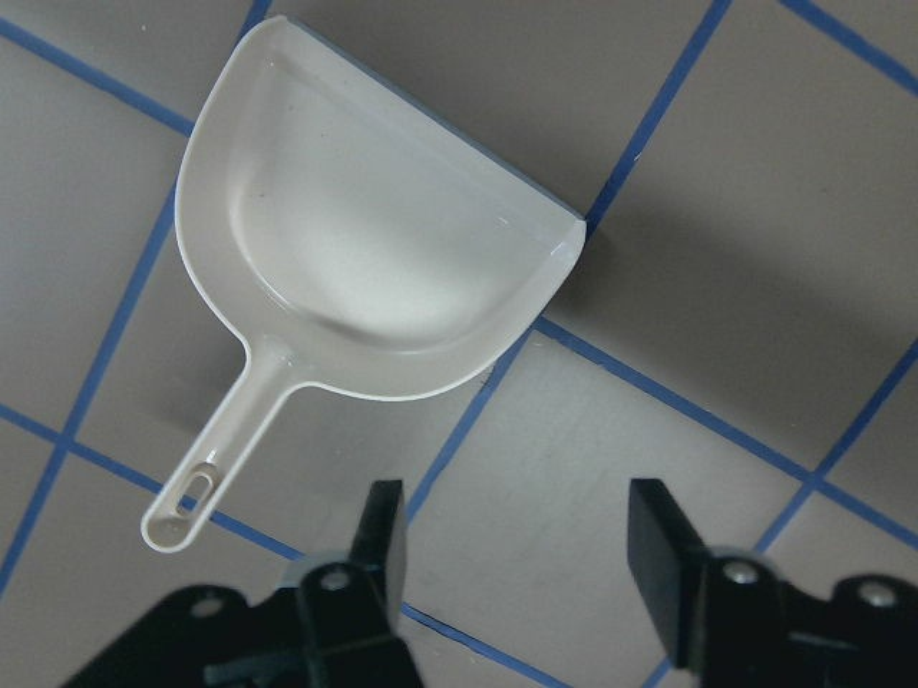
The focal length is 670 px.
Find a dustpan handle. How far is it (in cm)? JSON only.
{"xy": [174, 522], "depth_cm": 38.5}
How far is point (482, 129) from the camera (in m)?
0.41
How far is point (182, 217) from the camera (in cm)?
38.1
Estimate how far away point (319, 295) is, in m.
0.43
